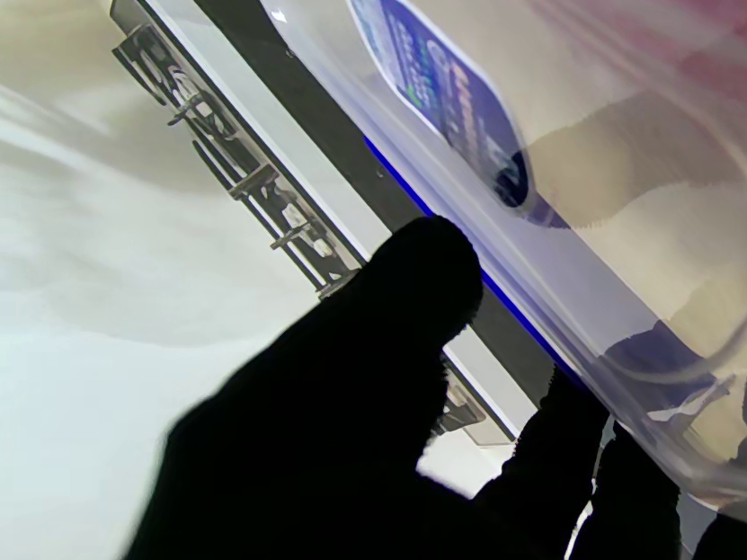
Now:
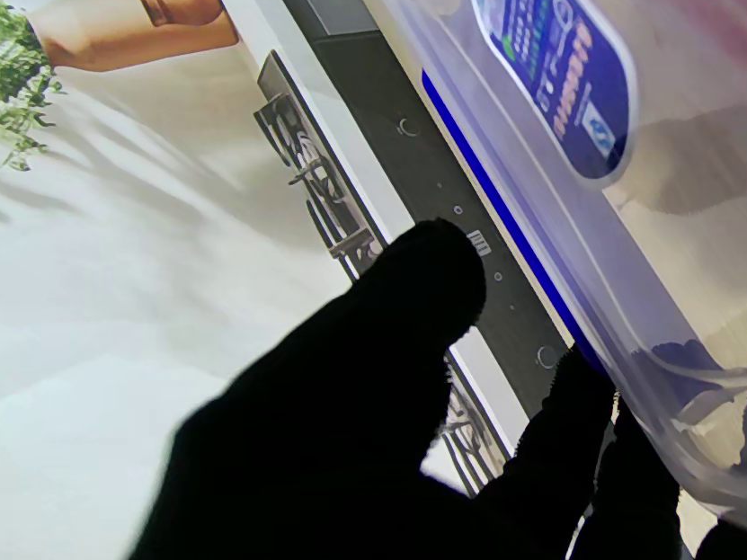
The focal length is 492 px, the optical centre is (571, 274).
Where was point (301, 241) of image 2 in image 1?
[194, 185]
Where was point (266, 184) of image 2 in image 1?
[141, 127]
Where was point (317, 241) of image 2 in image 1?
[213, 183]
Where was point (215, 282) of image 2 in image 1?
[99, 240]
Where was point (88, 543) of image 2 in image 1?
[6, 529]
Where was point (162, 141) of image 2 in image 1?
[7, 92]
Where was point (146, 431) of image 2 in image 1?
[48, 405]
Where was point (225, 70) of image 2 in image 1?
[68, 5]
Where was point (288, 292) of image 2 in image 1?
[187, 241]
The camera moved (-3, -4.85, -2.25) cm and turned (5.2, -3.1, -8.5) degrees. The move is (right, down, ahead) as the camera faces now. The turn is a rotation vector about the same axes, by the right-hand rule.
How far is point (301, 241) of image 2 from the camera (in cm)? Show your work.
Match in image 1: (194, 185)
Lens distortion: small
Without the rotation = (194, 185) rotated by (-5.2, 3.1, 8.5) degrees = (253, 183)
Disparity in y = 183 - 241 = -58 px
Pixels from centre = 183 - 274 = -91 px
Depth = (focal length * move down - pixels from centre * move ahead) / disparity = (492 * (-4.85) - (-91) * (-2.25)) / (-58) = (-2386.2 - 204.75) / (-58) = -2590.95 / (-58) = 44.7 cm
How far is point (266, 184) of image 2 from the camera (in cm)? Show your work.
Match in image 1: (141, 127)
Lens distortion: too large to triangulate
Estimated depth ~ 44.4 cm
